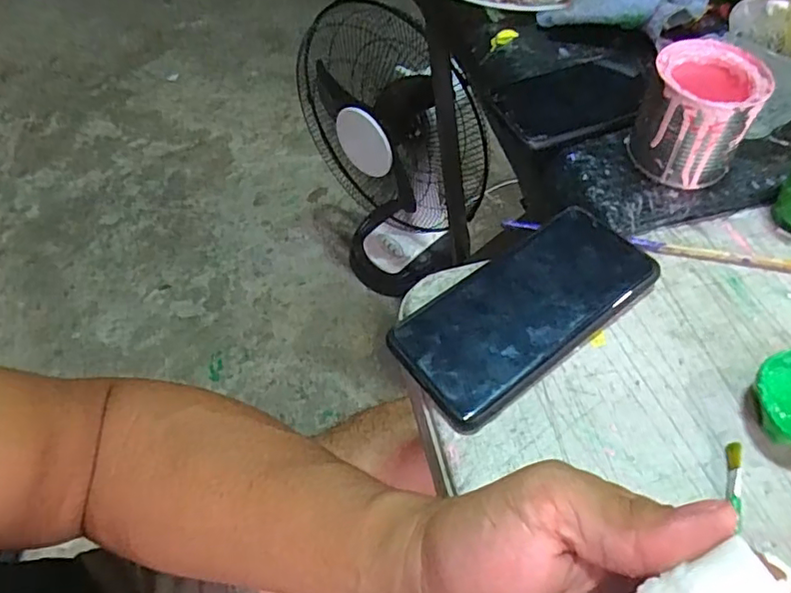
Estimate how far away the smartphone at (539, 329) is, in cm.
33.6
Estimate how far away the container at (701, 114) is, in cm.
39.0
